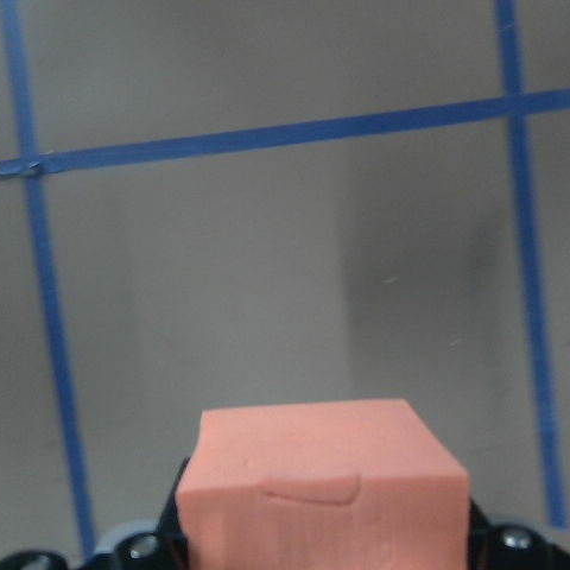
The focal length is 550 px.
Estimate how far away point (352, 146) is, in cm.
26.9
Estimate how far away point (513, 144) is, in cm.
26.4
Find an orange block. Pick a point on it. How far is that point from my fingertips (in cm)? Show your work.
Where the fingertips would meet: at (310, 485), depth ≈ 16.0 cm
Orange block: at (336, 486), depth ≈ 12.0 cm
Ahead = object depth − fingertip depth = 12.0 − 16.0 = -4.0 cm
Right of the fingertips ≈ 0.3 cm
Down from the fingertips ≈ -1.4 cm
Straight-line distance = √(ahead² + right² + down²) = √((-4.0)² + 0.3² + (-1.4)²) = 4.2 cm
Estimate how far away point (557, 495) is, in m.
0.28
